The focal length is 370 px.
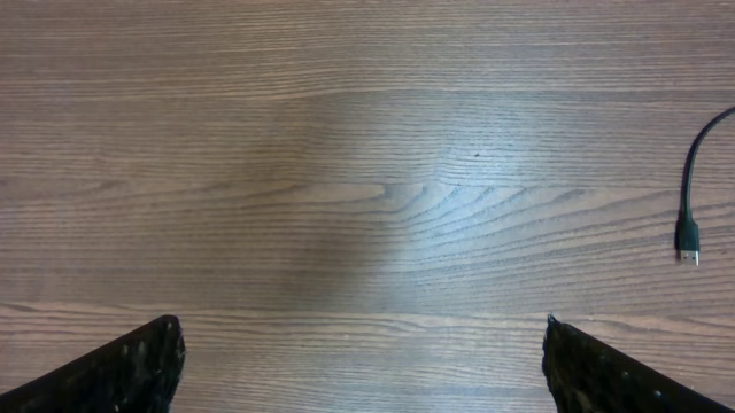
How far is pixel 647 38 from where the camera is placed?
0.345m

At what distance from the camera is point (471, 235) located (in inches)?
13.92

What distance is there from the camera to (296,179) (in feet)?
1.166

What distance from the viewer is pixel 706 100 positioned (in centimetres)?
34.5

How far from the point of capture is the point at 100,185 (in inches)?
14.17

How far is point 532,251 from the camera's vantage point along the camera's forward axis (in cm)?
35.3

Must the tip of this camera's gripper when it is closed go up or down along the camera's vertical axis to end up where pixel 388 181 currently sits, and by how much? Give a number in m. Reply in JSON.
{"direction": "up", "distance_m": 0.058}

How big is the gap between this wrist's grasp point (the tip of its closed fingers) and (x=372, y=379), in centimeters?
29.7

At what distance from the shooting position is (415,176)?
35.3 centimetres

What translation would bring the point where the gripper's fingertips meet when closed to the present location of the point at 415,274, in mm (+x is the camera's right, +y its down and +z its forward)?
(45, 31, 261)

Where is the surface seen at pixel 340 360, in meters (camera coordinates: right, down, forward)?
(-0.027, 0.149, 0.360)

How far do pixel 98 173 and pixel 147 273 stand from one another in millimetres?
108

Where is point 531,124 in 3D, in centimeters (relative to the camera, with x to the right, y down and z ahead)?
(15.2, -7.8, 34.9)

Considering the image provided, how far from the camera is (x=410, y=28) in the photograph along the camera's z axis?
13.74 inches

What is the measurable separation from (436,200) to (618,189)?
17.2 cm

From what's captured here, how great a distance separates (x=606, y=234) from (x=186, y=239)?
40.2cm

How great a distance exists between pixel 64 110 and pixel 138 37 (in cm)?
10.2

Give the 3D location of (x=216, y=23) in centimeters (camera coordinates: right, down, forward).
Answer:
(-14.5, -17.5, 35.3)

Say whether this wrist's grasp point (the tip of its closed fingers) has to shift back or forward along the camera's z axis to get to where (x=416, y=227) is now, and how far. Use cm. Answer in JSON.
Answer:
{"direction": "forward", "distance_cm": 25.9}

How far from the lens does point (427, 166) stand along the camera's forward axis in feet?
1.157

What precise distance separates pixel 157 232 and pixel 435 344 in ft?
0.951

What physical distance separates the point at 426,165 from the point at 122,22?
0.323 m
